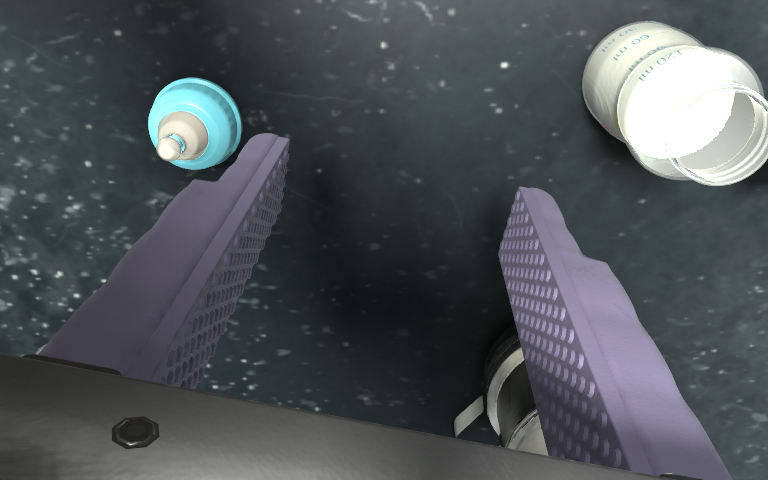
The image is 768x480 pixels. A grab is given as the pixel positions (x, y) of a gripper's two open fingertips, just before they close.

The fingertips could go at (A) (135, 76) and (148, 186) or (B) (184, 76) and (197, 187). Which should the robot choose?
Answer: B

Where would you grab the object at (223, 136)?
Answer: [[146, 84], [233, 173]]

